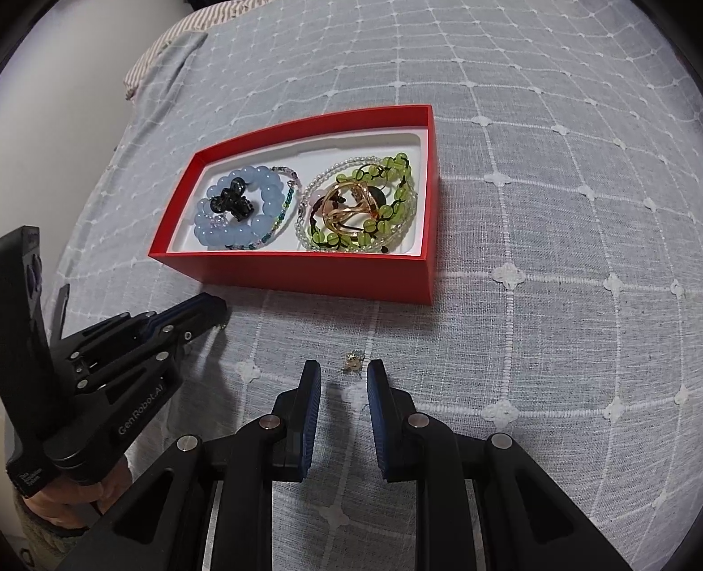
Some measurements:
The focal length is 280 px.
The spot at (354, 178) lies at roughly 13.7 centimeters from the camera.
The spot at (223, 234) lies at roughly 15.4 centimeters from the camera.
Relative to the camera, the spot at (296, 520) sits at a depth of 11.2 centimeters.
Comparing the spot at (232, 247) with the spot at (403, 454), the object at greater depth is the spot at (232, 247).
Measured point to point, the spot at (403, 454) and the spot at (161, 104) are 87.7 centimeters apart.
The spot at (161, 104) appears at a camera distance of 49.3 centimeters.
The z-distance from the camera to the spot at (190, 496) is 4.0 centimeters.
